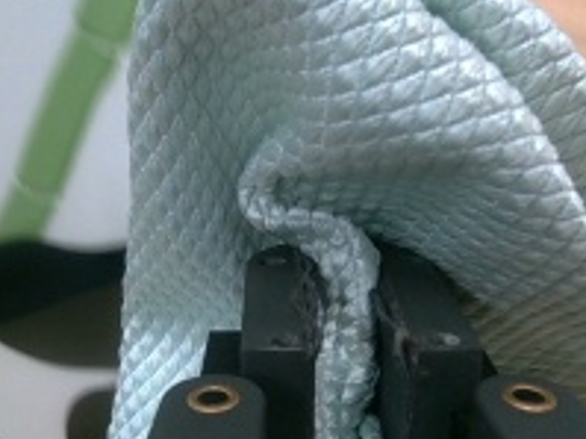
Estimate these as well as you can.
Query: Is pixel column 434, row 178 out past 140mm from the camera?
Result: no
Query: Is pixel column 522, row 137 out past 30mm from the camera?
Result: yes
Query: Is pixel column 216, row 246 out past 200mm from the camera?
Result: no
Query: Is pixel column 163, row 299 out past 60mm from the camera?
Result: yes
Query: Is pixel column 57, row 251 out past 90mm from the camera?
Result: yes
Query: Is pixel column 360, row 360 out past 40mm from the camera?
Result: yes
